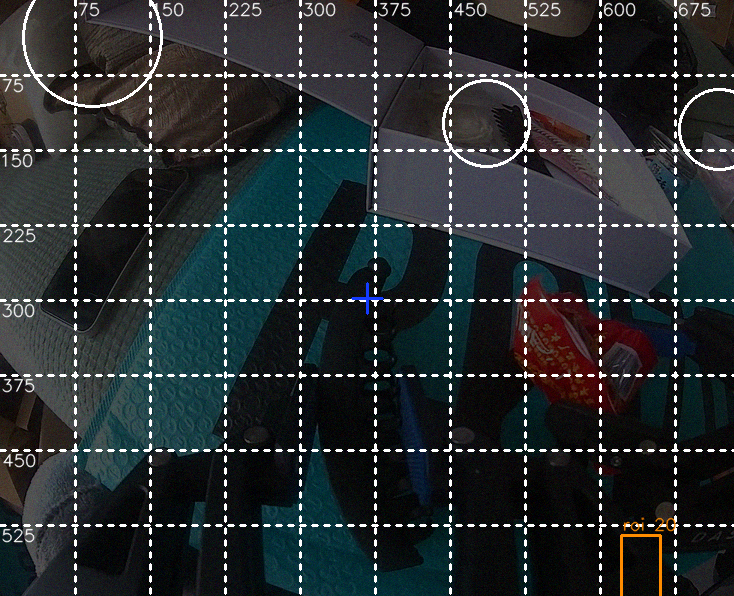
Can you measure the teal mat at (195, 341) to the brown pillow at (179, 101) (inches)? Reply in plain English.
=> That's roughly 8.4 inches.
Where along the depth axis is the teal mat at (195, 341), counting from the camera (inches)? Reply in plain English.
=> Approximately 5.5 inches.
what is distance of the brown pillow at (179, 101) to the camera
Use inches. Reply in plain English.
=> I'd say 8.2 inches.
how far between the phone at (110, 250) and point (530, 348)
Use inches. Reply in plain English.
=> roughly 10.0 inches
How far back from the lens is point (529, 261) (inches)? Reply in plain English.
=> I'd estimate 7.5 inches.
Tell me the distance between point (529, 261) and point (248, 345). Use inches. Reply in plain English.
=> About 6.8 inches, straight-line.
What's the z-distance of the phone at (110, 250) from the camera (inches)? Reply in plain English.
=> It's roughly 6.6 inches from the lens.
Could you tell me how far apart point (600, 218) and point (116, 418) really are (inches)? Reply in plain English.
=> Best guess: 10.9 inches.
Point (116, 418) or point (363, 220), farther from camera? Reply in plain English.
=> Farther: point (363, 220)
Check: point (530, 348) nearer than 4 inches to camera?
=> No.
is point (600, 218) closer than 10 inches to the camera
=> Yes.
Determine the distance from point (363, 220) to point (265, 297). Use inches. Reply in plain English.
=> Estimated: 3.0 inches.
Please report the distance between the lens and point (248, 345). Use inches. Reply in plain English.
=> It's 5.7 inches away.
